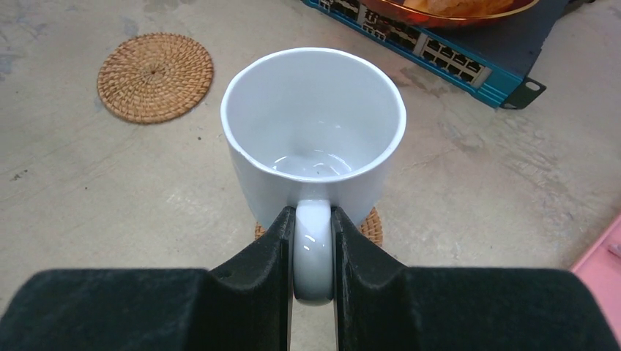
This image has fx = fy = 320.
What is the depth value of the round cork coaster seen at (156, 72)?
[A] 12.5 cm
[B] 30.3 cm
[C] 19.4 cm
[B]
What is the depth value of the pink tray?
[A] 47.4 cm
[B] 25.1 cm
[B]
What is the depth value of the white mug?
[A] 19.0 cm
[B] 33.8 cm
[A]
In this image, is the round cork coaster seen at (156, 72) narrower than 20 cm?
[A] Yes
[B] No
[A]
